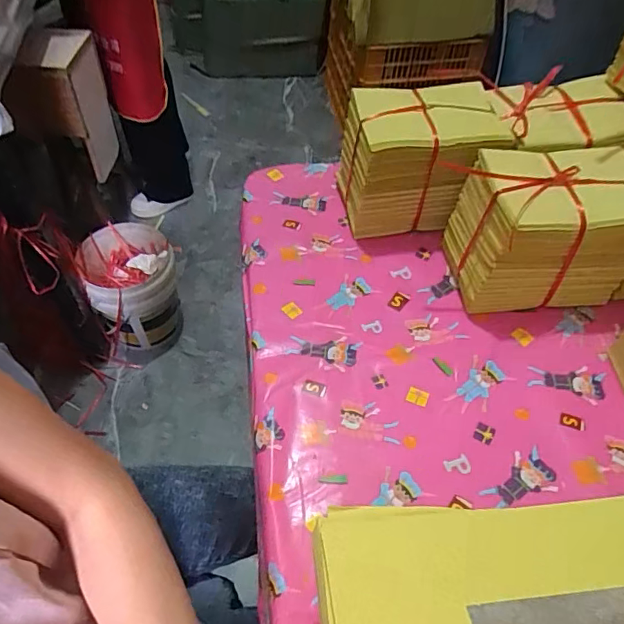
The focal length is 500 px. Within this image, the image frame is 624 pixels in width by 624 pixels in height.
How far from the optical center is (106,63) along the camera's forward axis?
144.3 cm

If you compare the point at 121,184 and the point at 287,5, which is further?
the point at 287,5

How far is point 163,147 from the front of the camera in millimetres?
1784

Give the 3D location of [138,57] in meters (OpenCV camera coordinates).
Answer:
(-0.500, -0.716, 1.491)

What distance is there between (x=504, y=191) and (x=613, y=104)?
20.7 centimetres

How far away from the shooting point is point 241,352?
1491mm

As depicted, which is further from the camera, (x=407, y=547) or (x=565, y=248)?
(x=565, y=248)

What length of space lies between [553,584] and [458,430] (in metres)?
0.205

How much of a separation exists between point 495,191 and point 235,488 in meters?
0.461

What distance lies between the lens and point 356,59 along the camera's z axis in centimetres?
187.5

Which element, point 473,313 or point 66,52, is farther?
point 66,52

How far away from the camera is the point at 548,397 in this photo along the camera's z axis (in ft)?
1.734

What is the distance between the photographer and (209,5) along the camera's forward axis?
2.501 meters

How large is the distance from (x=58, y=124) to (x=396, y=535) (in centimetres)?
132.8

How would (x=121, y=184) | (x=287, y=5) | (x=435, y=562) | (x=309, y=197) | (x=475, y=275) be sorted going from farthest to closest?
(x=287, y=5) > (x=121, y=184) > (x=309, y=197) > (x=475, y=275) > (x=435, y=562)

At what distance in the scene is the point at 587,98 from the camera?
63.1 centimetres

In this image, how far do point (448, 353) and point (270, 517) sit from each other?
259 millimetres

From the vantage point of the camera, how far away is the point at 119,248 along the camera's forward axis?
1.372 metres

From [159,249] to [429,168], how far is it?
0.920 metres

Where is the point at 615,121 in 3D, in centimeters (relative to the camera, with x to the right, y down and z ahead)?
(33.7, -20.8, 61.3)

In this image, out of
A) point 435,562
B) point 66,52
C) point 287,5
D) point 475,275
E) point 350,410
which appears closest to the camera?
point 435,562

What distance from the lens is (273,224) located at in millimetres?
678

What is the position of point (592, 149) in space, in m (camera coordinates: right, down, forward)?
(0.296, -0.168, 0.579)
